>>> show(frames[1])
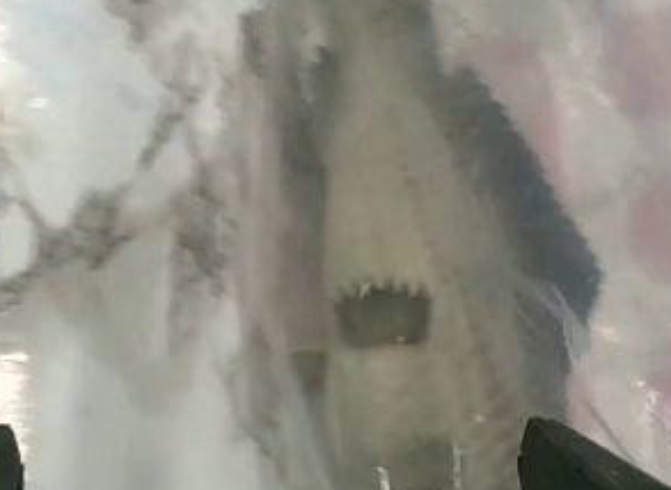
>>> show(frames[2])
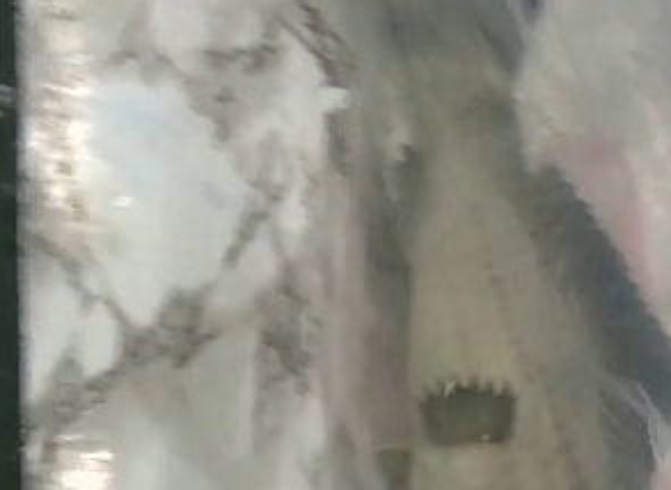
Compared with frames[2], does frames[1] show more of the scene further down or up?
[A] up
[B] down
[B]
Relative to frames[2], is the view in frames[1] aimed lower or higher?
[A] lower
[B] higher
[A]
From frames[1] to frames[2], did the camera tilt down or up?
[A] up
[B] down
[A]
